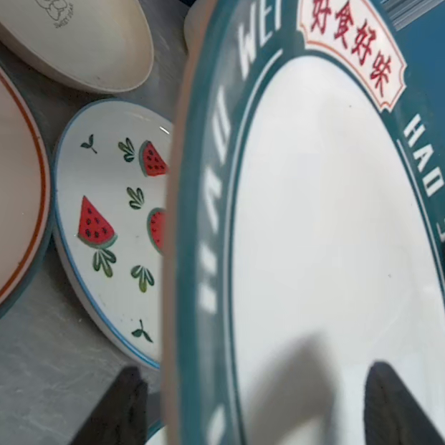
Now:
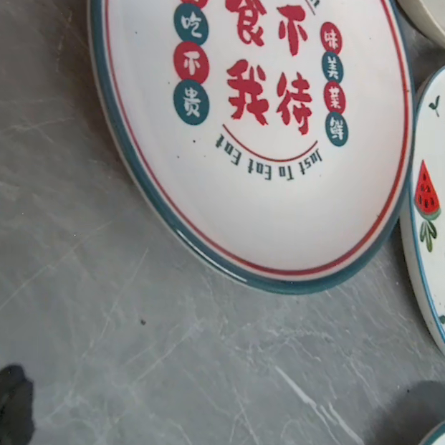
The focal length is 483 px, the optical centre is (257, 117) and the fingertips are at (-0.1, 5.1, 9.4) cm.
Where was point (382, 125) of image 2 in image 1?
[16, 177]
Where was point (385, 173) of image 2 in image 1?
[26, 219]
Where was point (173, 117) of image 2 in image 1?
out of view
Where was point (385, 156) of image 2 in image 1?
[24, 204]
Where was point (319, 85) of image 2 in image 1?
out of view
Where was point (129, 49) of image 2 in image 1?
out of view
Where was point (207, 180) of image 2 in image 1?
out of view
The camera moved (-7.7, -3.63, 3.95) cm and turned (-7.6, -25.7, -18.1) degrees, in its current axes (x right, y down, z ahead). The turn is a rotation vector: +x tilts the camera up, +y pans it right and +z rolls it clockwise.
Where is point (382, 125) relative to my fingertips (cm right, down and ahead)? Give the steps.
In image 1: (16, 177)
Lens distortion: small
Corrected for the turn = (16, 177) rotated by (7.6, 25.7, 18.1) degrees = (251, 72)
Parallax in x = 251 - 382 = -131 px
Pixels from centre = 251 - 257 = -6 px
Depth = (focal length * move right - pixels from centre * move ahead) / parallax = (483 * (-7.7) - (-6) * 3.95) / (-131) = (-3719.1 - (-23.7)) / (-131) = -3695.4 / (-131) = 28.2 cm
Right of the camera = (x - centre x) * depth / focal length = (382 - 257) * 28.2 / 483 = 7.3 cm
Down from the camera = (y - centre y) * depth / focal length = (125 - 117) * 28.2 / 483 = 0.5 cm
Offset = (right, down, depth) - fingertips = (7.3, 0.5, 28.2) - (-0.1, 5.1, 9.4) = (7.4, -4.6, 18.8) cm
Is that point where the fingertips would close? no
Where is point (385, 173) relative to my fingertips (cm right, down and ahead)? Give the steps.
In image 1: (26, 219)
Lens distortion: small
Corrected for the turn = (26, 219) rotated by (7.6, 25.7, 18.1) degrees = (249, 111)
Parallax in x = 249 - 385 = -136 px
Pixels from centre = 249 - 257 = -8 px
Depth = (focal length * move right - pixels from centre * move ahead) / parallax = (483 * (-7.7) - (-8) * 3.95) / (-136) = (-3719.1 - (-31.6)) / (-136) = -3687.5 / (-136) = 27.1 cm
Right of the camera = (x - centre x) * depth / focal length = (385 - 257) * 27.1 / 483 = 7.2 cm
Down from the camera = (y - centre y) * depth / focal length = (173 - 117) * 27.1 / 483 = 3.1 cm
Offset = (right, down, depth) - fingertips = (7.2, 3.1, 27.1) - (-0.1, 5.1, 9.4) = (7.3, -2.0, 17.7) cm
Is that point where the fingertips would close? no
